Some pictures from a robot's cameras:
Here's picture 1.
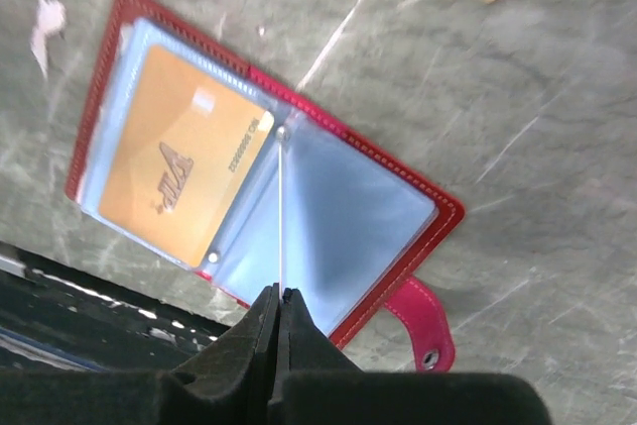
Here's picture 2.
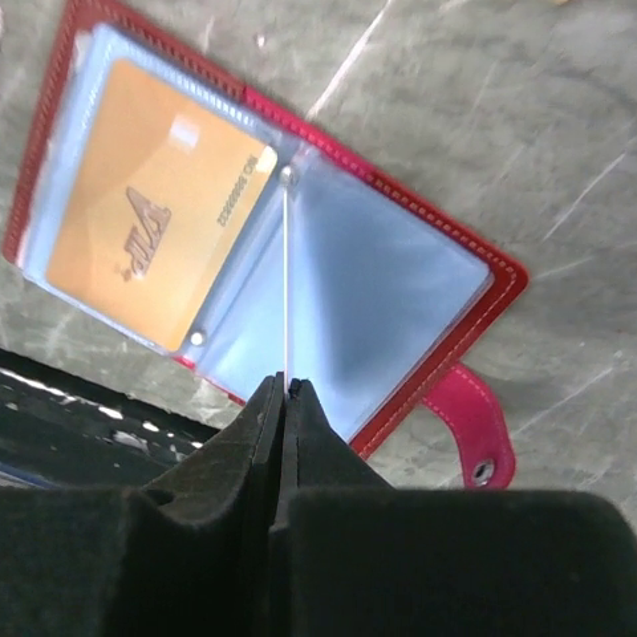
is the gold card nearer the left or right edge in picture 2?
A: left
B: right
A
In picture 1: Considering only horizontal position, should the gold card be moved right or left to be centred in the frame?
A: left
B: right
B
